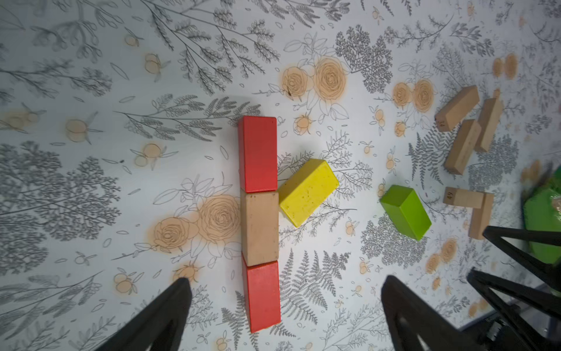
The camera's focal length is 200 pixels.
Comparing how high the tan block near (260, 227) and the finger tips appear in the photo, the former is higher.
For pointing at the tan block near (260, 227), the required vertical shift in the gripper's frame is down.
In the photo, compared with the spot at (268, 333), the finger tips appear higher.
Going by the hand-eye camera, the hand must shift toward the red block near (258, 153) up.
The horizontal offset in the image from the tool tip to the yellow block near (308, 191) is 23 mm to the right.
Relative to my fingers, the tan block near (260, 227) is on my left.
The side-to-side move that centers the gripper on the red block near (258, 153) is 21 mm to the left.
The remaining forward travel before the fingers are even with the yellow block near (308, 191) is 93 mm.
